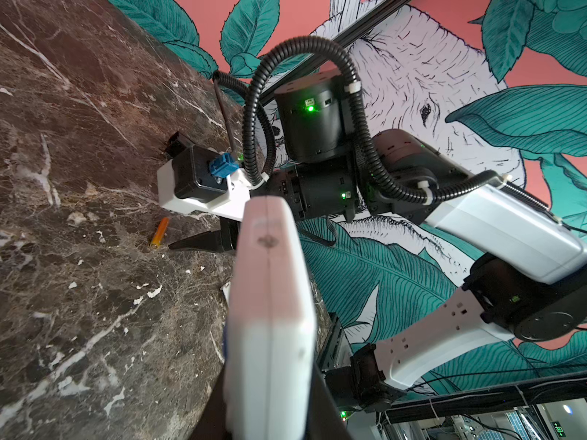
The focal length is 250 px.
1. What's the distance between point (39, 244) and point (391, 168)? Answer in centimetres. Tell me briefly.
The estimated distance from point (391, 168) to point (39, 244) is 30.2 cm.
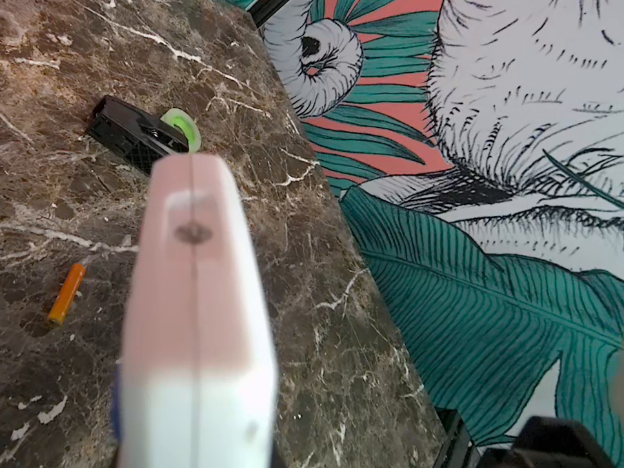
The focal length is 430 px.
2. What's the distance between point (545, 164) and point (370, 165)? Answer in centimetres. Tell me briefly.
The estimated distance from point (370, 165) to point (545, 164) is 23.5 cm.
